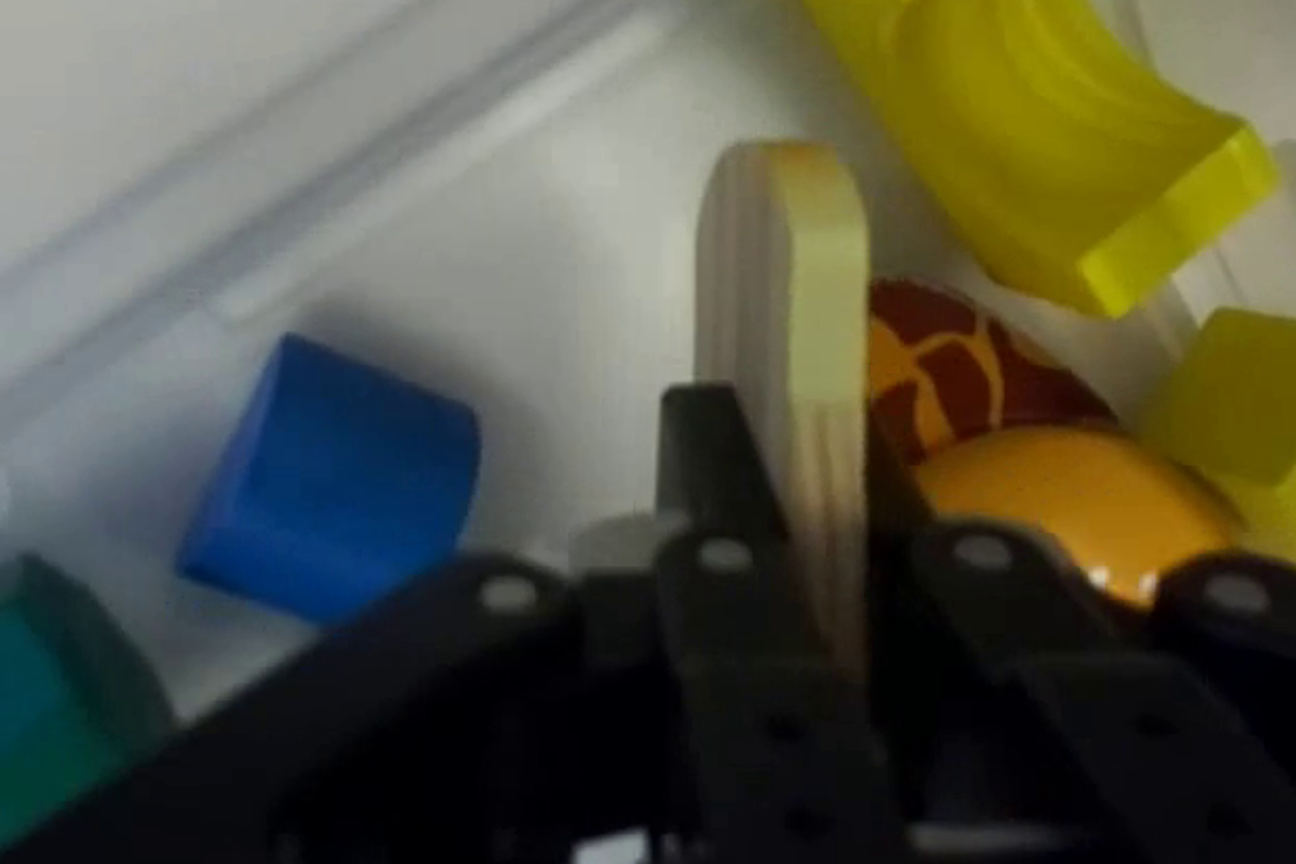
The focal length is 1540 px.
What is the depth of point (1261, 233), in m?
0.232
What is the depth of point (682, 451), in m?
0.151
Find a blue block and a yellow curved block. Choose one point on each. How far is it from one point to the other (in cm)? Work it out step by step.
Blue block: pixel (332, 516), depth ~ 18.2 cm
Yellow curved block: pixel (1087, 170), depth ~ 20.0 cm
Offset in the image plane ~ 10.5 cm
Depth offset = 20.0 - 18.2 = 1.8 cm
Straight-line distance = sqrt(offset in the image plane**2 + depth offset**2) = sqrt(10.5**2 + 1.8**2) = 10.7 cm
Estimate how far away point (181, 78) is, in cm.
20.0
